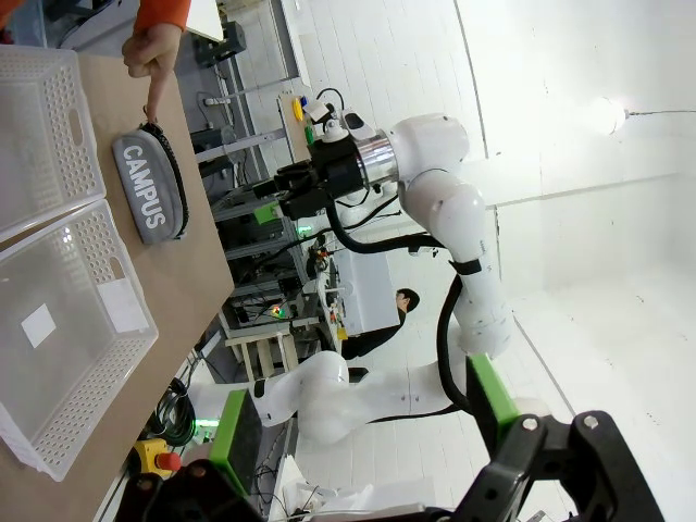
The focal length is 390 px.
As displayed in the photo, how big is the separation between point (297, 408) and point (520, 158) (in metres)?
3.949

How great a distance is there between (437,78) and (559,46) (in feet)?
4.759

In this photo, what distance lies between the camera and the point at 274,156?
406.7 cm

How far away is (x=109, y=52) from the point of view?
1.697 m

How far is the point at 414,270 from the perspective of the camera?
430.3 cm

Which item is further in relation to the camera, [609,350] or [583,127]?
[583,127]

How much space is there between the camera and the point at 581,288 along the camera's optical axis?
13.967 feet

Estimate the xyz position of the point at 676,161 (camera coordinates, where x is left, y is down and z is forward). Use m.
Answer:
(-4.089, -1.316, 3.562)

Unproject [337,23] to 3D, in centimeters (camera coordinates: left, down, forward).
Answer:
(11.7, -255.0, 359.5)

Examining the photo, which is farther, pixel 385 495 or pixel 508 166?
pixel 508 166

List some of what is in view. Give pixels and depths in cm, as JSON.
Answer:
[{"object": "pencil case", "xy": [153, 195], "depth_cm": 61.9}]

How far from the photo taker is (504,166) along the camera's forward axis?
3997 mm

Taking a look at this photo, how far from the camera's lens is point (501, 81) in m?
3.630

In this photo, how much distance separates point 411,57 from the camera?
3.672m

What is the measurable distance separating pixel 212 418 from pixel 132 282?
1.574 feet

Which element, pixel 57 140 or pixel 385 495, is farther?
pixel 385 495

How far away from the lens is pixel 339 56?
147.27 inches

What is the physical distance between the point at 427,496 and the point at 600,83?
4.420m
